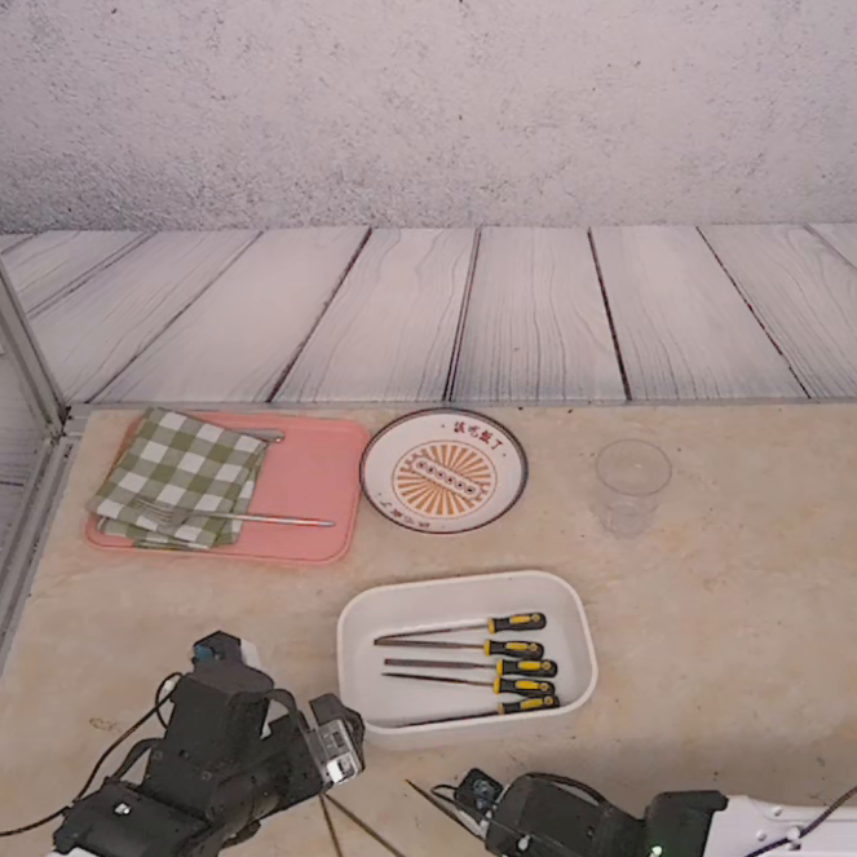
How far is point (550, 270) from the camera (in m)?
1.122
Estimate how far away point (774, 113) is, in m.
0.983
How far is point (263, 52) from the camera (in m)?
0.934
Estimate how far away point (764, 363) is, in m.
1.233
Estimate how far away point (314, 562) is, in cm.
108.0
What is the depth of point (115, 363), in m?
1.226
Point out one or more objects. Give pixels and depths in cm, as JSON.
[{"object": "green checked cloth", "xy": [180, 480], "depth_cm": 114.7}, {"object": "clear plastic cup", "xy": [631, 475], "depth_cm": 110.7}, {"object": "round patterned plate", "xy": [434, 471], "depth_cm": 116.7}, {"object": "pink plastic tray", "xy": [310, 490], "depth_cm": 114.2}, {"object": "metal rod on tray", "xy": [246, 516], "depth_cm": 112.0}]
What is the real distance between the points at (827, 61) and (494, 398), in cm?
54.2
